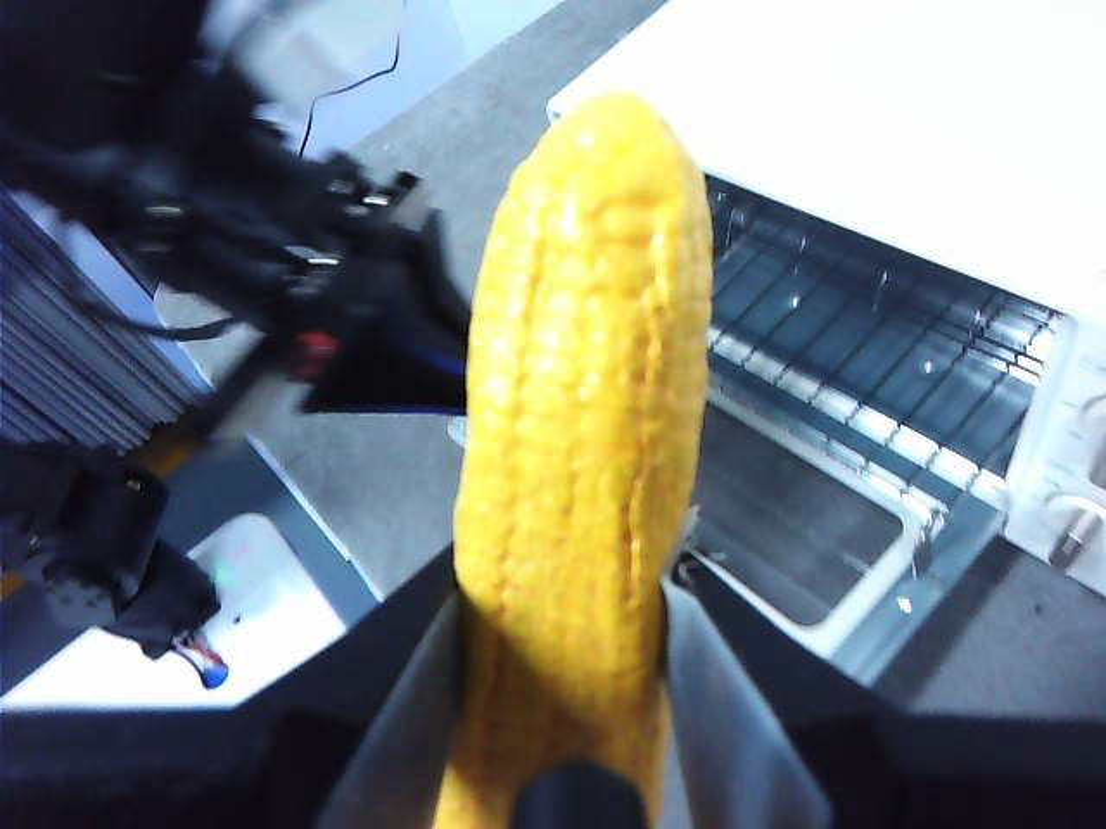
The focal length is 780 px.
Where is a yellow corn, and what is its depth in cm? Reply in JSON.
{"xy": [588, 382], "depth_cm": 10.1}
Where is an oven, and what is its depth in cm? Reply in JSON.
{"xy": [899, 140], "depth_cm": 36.1}
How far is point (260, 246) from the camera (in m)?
0.26
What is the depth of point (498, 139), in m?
0.81
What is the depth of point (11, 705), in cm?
52.8
